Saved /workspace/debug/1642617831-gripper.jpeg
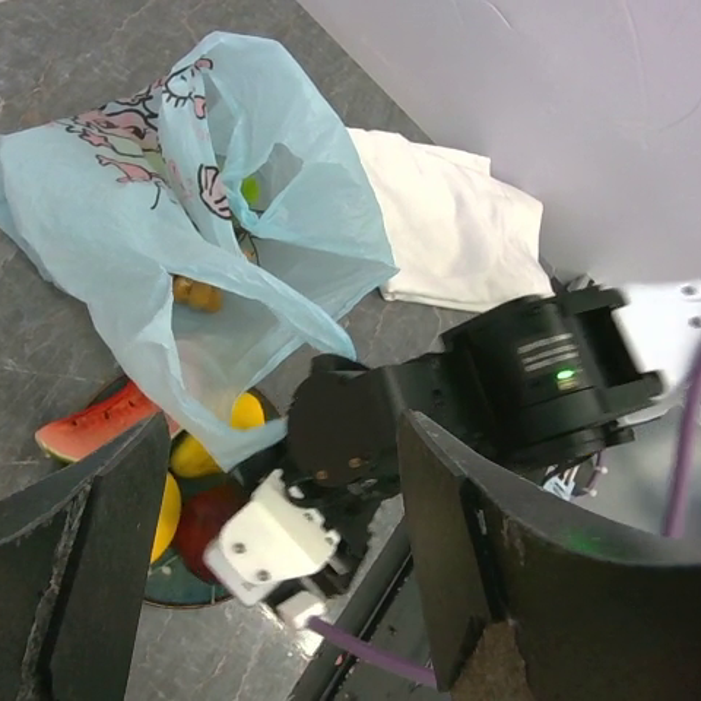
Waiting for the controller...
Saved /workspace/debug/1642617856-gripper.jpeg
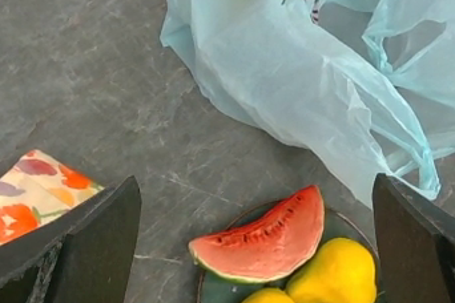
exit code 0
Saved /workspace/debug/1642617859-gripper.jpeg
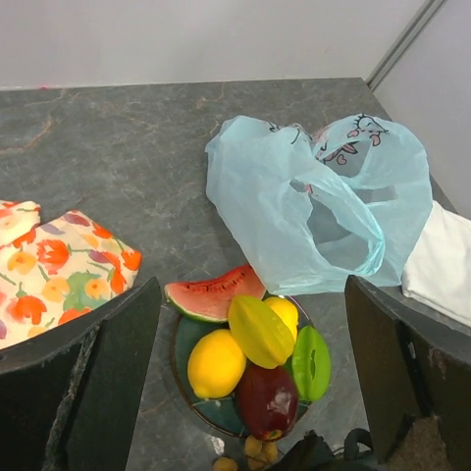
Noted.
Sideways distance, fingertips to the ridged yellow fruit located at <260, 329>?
Right 0.3 inches.
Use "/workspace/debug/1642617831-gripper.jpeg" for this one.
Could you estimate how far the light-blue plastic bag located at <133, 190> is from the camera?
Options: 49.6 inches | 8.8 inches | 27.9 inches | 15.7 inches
15.7 inches
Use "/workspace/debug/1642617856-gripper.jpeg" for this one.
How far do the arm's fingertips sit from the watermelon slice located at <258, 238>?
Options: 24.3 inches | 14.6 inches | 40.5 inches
14.6 inches
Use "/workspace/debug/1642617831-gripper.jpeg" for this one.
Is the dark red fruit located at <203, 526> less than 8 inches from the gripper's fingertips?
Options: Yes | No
No
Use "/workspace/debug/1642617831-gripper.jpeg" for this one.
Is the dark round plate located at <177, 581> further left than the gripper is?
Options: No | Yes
Yes
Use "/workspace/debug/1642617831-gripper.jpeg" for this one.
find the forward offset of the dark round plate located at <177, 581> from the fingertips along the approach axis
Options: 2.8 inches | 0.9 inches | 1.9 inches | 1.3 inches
2.8 inches
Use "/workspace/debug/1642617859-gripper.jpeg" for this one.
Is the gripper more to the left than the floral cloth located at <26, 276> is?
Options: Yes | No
No
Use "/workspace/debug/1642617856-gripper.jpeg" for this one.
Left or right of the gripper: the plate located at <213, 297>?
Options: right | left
left
